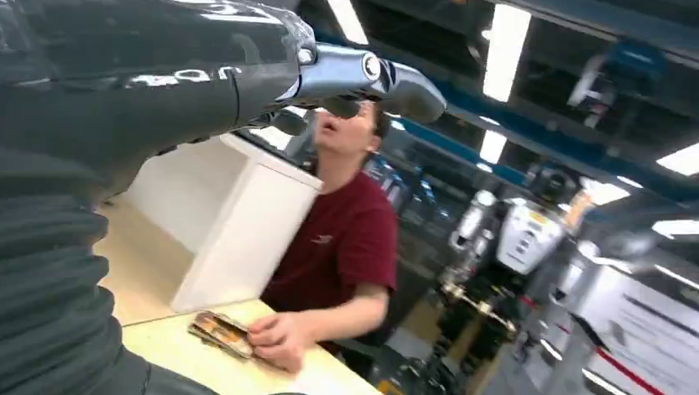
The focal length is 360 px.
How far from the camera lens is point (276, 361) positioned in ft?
1.606

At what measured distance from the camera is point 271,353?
488 mm

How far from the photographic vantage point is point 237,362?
45.5 centimetres

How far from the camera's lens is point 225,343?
1.538ft

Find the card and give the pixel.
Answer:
(218,332)
